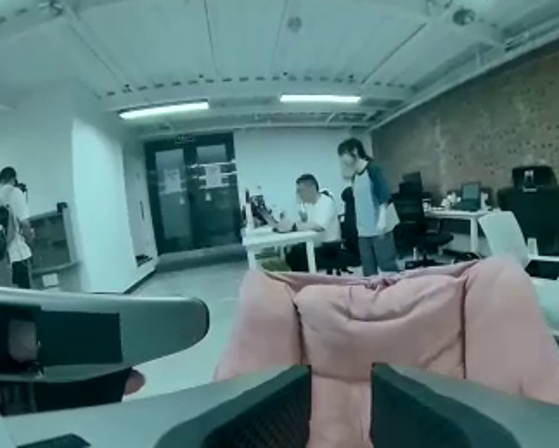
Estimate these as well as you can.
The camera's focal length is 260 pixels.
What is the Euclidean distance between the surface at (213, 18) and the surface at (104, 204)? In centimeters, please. 274 cm
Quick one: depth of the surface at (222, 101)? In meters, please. 4.28 m
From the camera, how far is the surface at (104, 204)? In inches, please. 138 in
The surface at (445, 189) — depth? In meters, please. 3.37 m
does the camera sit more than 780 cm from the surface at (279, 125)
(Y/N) N
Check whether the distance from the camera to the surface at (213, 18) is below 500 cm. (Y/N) Y
